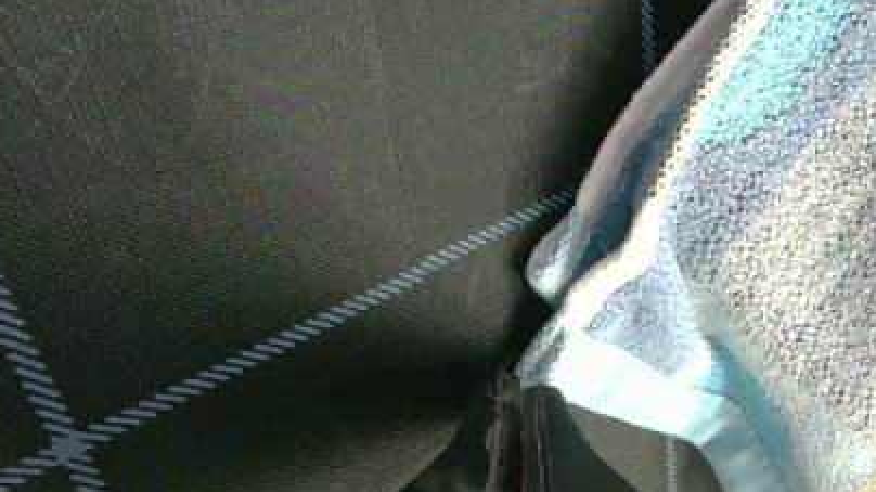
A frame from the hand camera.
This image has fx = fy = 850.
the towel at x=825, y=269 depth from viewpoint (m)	0.16
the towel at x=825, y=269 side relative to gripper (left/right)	right
